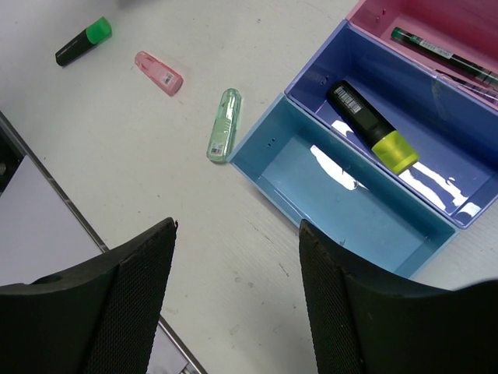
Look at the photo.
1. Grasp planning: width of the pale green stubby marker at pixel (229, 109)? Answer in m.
Best guess: 0.025 m.
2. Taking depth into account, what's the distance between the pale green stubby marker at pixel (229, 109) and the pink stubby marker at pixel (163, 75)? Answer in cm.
10.7 cm or so.
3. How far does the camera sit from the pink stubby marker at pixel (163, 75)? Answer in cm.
I'd estimate 38.2 cm.
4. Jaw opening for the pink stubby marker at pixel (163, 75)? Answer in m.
About 0.025 m, judging by the image.
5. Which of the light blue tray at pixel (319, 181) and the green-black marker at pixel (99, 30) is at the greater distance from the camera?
The green-black marker sits farther back.
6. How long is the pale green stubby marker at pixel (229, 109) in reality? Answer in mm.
I make the pale green stubby marker at pixel (229, 109) about 87 mm.
